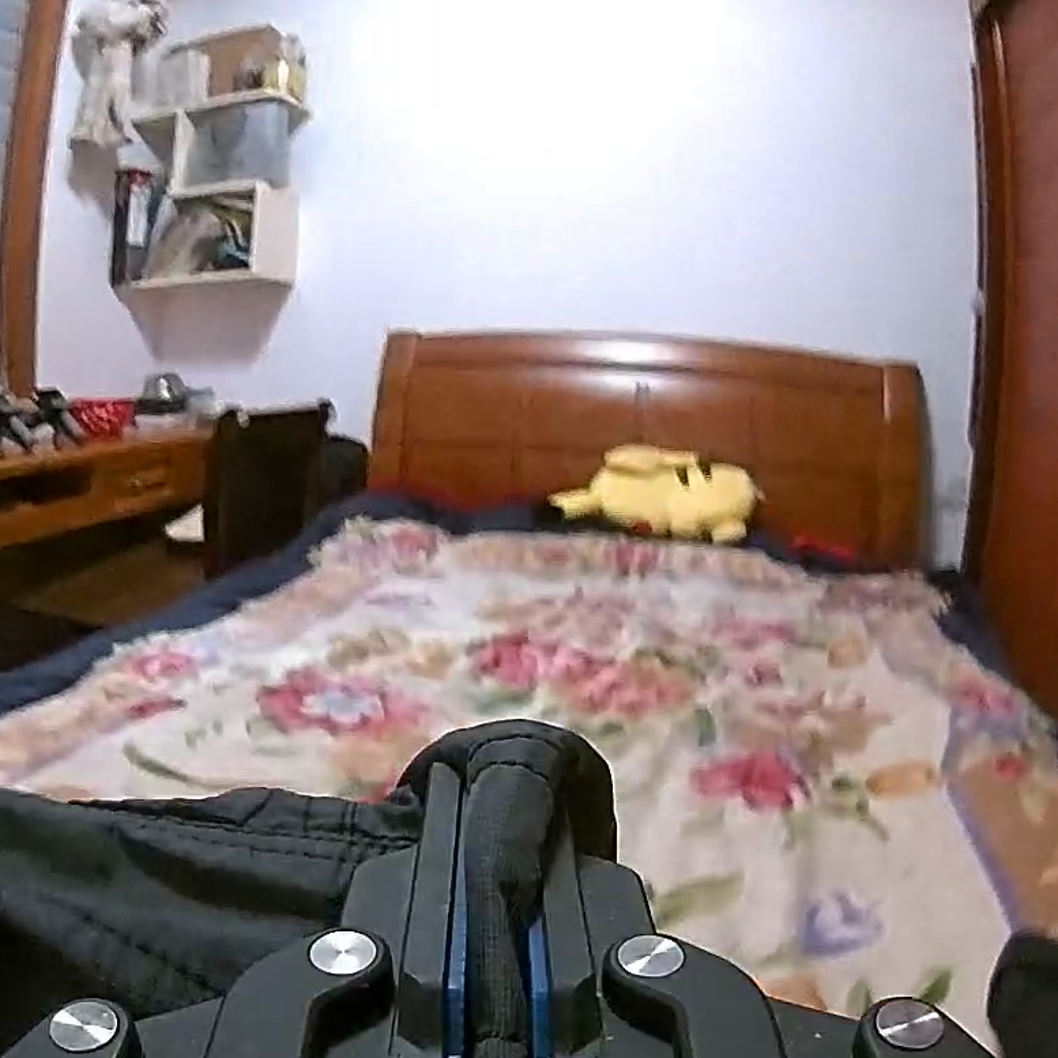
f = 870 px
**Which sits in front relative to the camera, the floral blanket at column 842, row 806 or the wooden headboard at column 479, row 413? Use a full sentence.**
When the floral blanket at column 842, row 806 and the wooden headboard at column 479, row 413 are compared by distance to the camera, the closer is the floral blanket.

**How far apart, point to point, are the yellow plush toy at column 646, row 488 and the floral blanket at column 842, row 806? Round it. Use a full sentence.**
The distance separating the yellow plush toy at column 646, row 488 and the floral blanket at column 842, row 806 is roughly 1.2m.

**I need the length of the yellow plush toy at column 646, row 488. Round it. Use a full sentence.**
The longest visible dimension of the yellow plush toy at column 646, row 488 is 0.4m.

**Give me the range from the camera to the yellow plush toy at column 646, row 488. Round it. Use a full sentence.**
The range from the camera to the yellow plush toy at column 646, row 488 is 1.9m.

